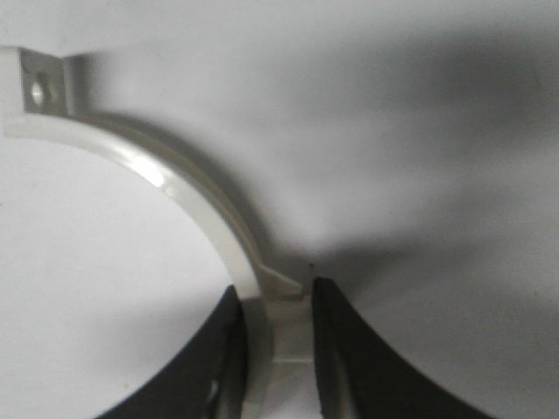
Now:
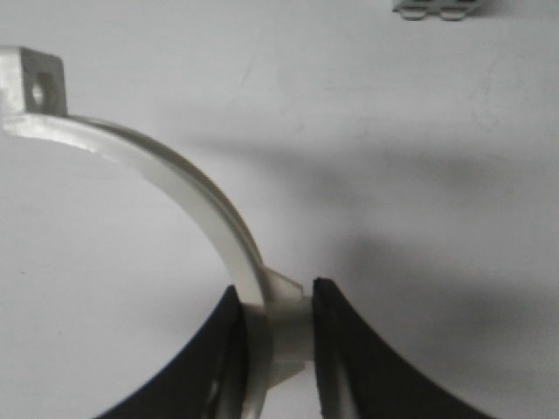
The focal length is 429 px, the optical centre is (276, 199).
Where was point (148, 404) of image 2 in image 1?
on the gripper
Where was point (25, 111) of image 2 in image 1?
moved
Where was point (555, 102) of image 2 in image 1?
out of view
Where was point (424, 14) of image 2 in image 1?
out of view
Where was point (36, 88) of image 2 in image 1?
moved
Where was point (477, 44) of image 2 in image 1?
out of view
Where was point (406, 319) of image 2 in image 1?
out of view
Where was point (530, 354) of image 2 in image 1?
out of view
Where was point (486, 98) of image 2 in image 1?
out of view
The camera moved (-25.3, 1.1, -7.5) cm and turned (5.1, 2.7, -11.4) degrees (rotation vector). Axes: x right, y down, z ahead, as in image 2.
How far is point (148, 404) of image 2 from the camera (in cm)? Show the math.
Match in image 1: it moves with the camera, so can't triangulate
Depth: about 6.5 cm
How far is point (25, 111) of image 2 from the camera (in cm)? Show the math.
Match in image 1: it moved, so can't triangulate
Depth: about 10.3 cm
